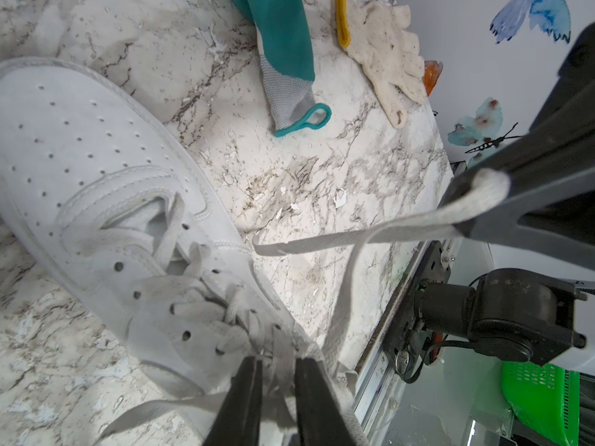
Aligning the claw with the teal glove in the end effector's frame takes 0.006 meters left and 0.139 meters up.
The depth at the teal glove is 0.209 meters.
